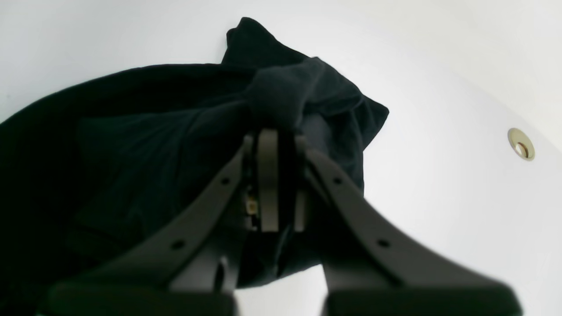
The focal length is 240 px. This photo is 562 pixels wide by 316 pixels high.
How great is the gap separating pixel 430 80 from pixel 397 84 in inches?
3.14

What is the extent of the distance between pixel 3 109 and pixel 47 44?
9.1 cm

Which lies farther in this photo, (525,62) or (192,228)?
(525,62)

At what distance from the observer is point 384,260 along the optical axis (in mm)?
52

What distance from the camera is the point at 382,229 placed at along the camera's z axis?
62 mm

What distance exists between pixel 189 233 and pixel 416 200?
0.353m

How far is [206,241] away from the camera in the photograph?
0.198 ft

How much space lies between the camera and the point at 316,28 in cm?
41.0

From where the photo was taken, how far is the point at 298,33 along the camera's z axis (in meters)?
0.394

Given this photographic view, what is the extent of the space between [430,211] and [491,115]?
27.6cm

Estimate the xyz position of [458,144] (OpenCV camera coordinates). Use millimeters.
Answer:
(298, -23, 401)

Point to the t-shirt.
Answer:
[145,145]

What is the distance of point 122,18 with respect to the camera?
31.5 cm

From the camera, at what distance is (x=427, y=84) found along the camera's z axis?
0.436 metres

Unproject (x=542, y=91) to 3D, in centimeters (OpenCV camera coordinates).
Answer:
(52.7, -13.4, 47.5)

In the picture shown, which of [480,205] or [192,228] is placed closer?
[192,228]

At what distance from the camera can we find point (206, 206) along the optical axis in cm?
7.3

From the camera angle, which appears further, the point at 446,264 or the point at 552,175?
the point at 552,175
